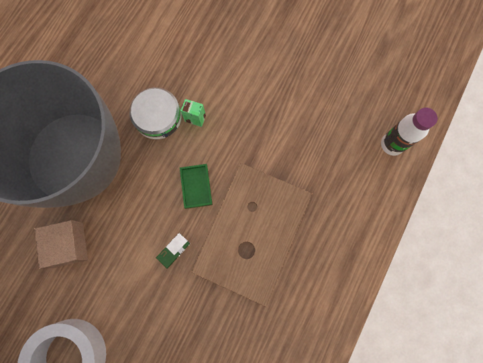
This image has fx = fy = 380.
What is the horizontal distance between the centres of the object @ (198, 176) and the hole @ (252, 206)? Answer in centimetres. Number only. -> 10.2
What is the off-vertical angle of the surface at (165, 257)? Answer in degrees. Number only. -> 90
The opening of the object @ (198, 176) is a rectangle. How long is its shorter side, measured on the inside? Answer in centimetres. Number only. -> 4.1
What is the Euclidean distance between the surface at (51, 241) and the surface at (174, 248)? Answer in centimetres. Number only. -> 18.6
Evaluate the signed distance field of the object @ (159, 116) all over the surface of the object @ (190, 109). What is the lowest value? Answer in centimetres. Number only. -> 0.7
